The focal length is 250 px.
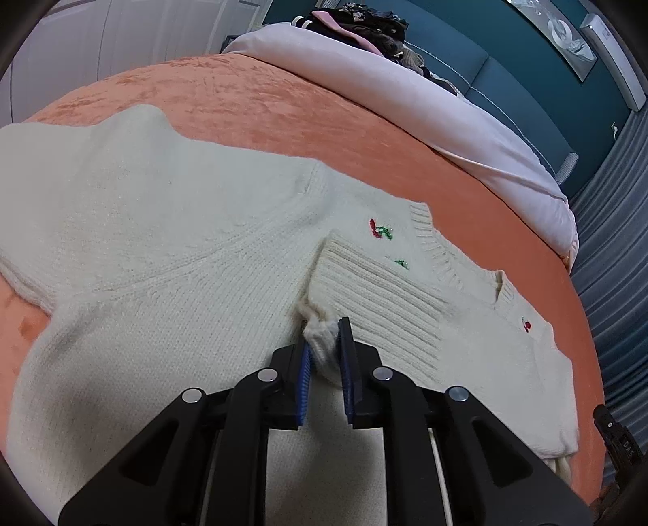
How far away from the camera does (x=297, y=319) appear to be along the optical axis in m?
0.112

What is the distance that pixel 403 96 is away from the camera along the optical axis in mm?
476

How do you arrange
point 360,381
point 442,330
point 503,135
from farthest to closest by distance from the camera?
point 503,135, point 442,330, point 360,381

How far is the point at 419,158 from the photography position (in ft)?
1.409

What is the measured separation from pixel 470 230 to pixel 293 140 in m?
0.273

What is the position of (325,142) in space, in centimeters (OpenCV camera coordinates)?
(0.2, -14.8, 27.7)

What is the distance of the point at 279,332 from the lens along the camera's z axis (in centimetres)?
10.5

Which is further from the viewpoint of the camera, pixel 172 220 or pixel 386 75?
pixel 386 75

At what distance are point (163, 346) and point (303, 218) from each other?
0.357 feet

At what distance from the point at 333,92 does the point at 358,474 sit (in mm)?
662

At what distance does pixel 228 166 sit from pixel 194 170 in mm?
27

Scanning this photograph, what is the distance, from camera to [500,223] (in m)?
0.455

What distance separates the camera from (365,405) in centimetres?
6.3

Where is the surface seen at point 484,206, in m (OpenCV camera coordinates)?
(0.358, -0.129, 0.462)

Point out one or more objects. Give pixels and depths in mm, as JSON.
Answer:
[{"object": "cherry embroidery", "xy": [380, 230], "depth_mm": 187}, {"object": "orange bed cover", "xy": [284, 109], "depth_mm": 297}, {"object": "cream sweater", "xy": [170, 259], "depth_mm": 101}]

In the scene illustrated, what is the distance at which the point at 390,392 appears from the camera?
6.3 centimetres

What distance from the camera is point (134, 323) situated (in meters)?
0.078

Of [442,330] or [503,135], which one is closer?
[442,330]
